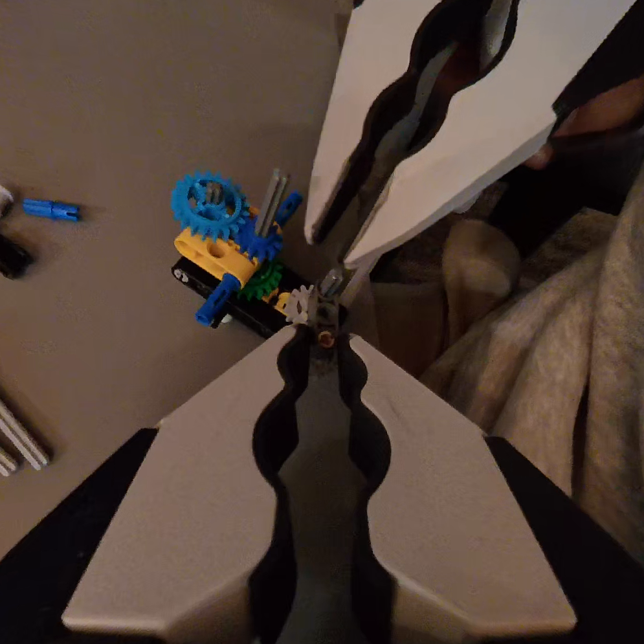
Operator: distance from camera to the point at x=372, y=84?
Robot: 149 millimeters from the camera.
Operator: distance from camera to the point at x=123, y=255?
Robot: 179 millimeters from the camera.
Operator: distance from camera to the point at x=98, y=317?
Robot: 166 millimeters from the camera.
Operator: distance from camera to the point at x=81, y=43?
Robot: 212 millimeters from the camera.
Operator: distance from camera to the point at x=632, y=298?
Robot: 163 millimeters from the camera.
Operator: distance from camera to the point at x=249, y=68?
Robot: 240 millimeters from the camera.
